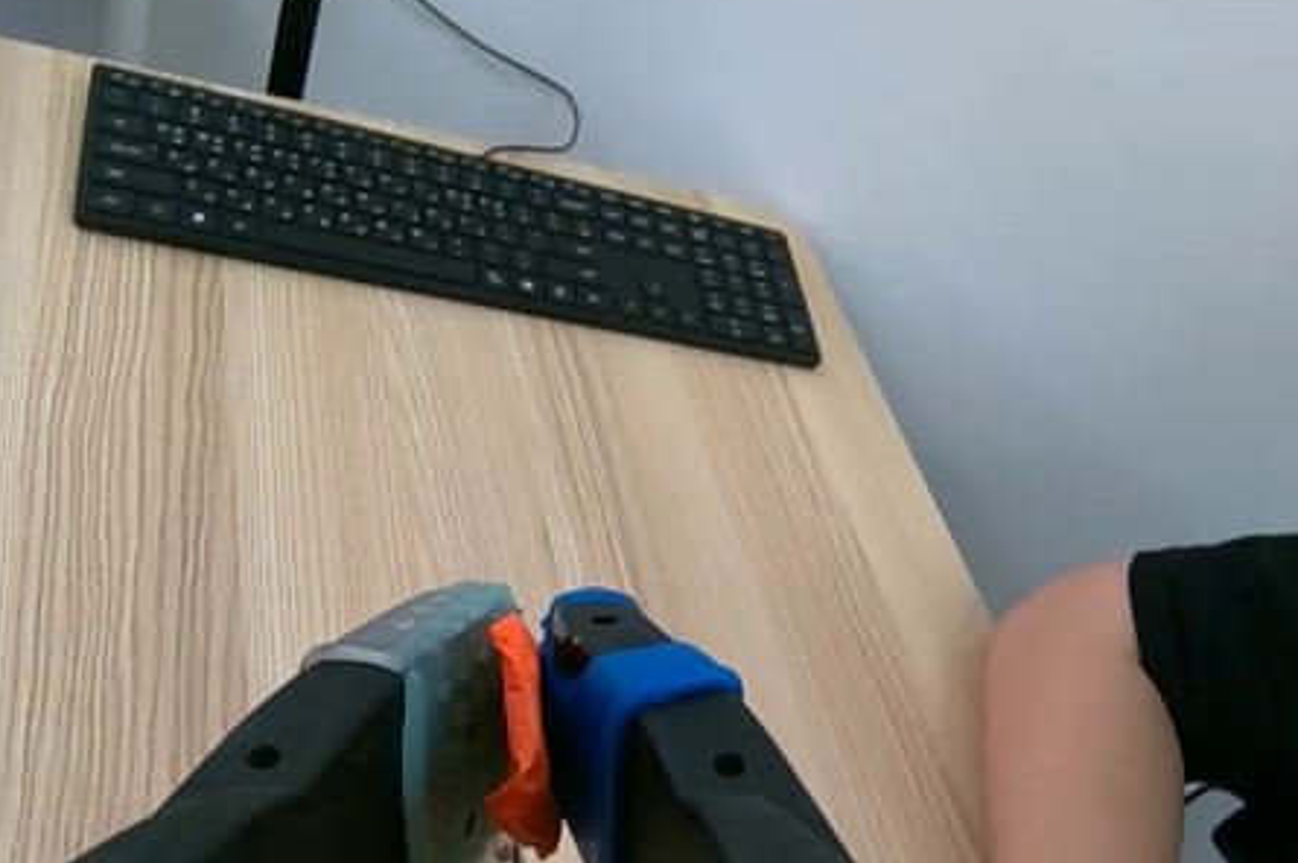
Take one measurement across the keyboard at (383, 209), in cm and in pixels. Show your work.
True span ≈ 40.6 cm
Endpoints: (83, 143), (803, 303)
Span in pixels = √((803 - 83)² + (303 - 143)²) = 738 px
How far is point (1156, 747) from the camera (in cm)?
50.8
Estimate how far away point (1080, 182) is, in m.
0.686
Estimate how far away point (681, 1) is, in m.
0.738
